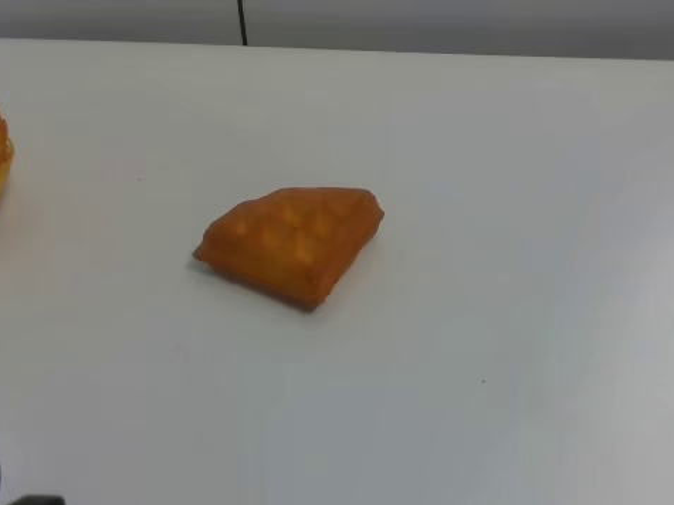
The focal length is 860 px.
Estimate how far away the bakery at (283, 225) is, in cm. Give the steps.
Real size: about 7.2 cm
Edges: (250, 200), (345, 272)
Apparent size = sqrt((345 - 250)^2 + (272 - 200)^2) = 119 px
Distance from the camera = focal length * real size / apparent size = 860 * 7.2 / 119 = 52.0 cm
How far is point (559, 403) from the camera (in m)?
0.47
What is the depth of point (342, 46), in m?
0.69
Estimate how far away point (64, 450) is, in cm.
43.3
